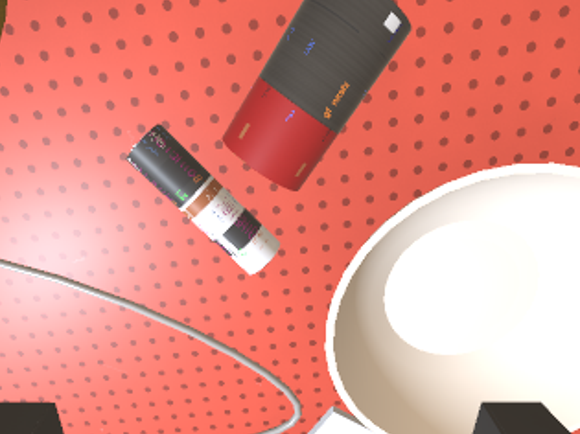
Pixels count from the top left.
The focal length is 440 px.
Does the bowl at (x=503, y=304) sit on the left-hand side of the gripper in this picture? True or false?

False

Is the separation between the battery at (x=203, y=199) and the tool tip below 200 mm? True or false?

True

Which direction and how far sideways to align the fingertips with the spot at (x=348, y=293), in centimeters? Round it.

3 cm to the right

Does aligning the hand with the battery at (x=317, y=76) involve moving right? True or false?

True

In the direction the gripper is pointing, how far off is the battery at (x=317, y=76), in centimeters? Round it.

8 cm

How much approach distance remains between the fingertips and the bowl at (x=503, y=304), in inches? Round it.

4 in

